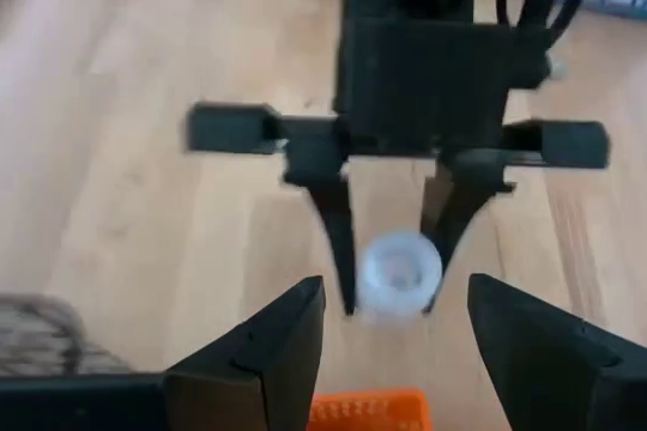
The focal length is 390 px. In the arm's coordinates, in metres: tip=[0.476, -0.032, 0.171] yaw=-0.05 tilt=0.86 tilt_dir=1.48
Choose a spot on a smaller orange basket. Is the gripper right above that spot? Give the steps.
Smaller orange basket: pixel (384, 411)
Going straight down, the gripper lands at: (369, 372)
Gap right in the picture ≈ 0.005 m
Gap up in the picture ≈ -0.026 m
Picture right, in the arm's axes = (cos(yaw), sin(yaw)) = (cos(-0.05), sin(-0.05)) = (0.999, -0.050)
Picture up, in the arm's axes = (-sin(yaw), cos(yaw)) = (0.050, 0.999)
Move = gap right × picture right + gap up × picture up = 0.005 × (0.999, -0.050) + (-0.026) × (0.050, 0.999) = (0.004, -0.026) m
Goal = tip + move = (0.476, -0.032) + (0.004, -0.026) = (0.480, -0.058) m
Length of the move = √(0.004² + (-0.026)²) = 0.026 m
Lined up (within 0.02 m)? 0.026 ≥ 0.02, so no
